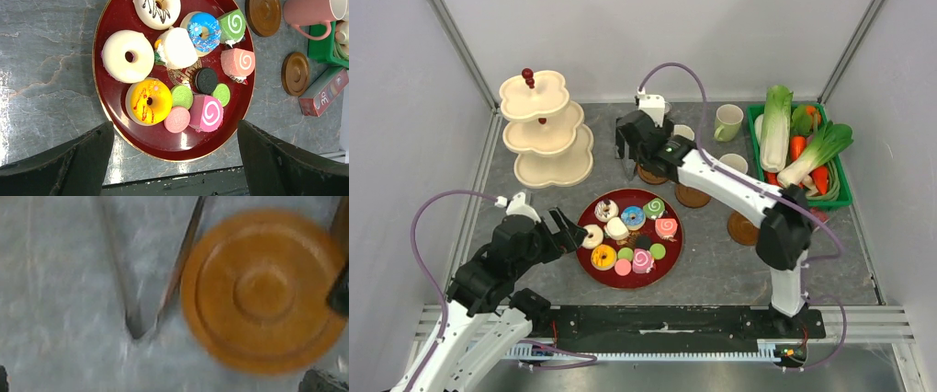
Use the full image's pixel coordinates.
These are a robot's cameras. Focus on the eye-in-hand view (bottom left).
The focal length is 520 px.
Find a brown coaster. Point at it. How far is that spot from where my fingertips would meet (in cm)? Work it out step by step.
Where the fingertips would meet: at (150, 380), depth ≈ 14.9 cm
Brown coaster: at (263, 289), depth ≈ 33.9 cm
Forward = object depth - fingertip depth = 33.9 - 14.9 = 19.0 cm
Right of the fingertips ≈ 7.1 cm
Down from the fingertips ≈ -3.7 cm
Total distance = √(forward² + right² + down²) = √(19.0² + 7.1² + (-3.7)²) = 20.6 cm
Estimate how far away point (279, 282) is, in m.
0.34
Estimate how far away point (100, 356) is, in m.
0.36
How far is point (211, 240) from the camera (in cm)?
34.4
